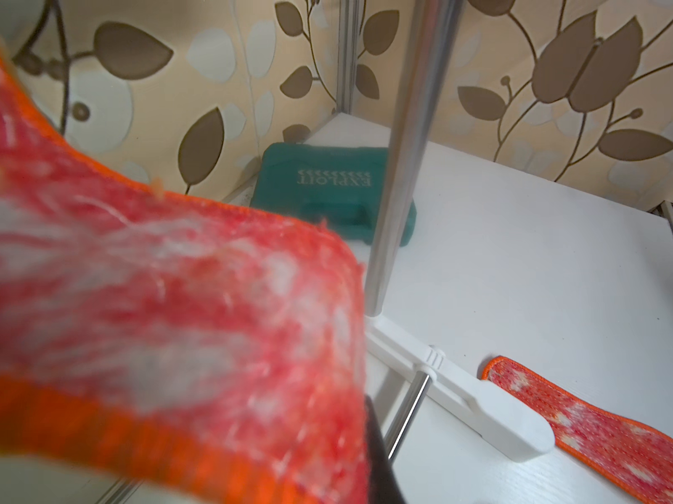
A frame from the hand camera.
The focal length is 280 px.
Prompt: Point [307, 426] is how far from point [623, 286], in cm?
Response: 53.1

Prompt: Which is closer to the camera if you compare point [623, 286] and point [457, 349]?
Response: point [457, 349]

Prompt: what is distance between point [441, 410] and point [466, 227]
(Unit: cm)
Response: 28.5

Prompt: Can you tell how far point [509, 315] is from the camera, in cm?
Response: 36.6

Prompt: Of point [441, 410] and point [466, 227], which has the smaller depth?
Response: point [441, 410]

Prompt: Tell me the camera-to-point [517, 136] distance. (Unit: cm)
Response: 60.8

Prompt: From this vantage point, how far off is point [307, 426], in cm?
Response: 9.6

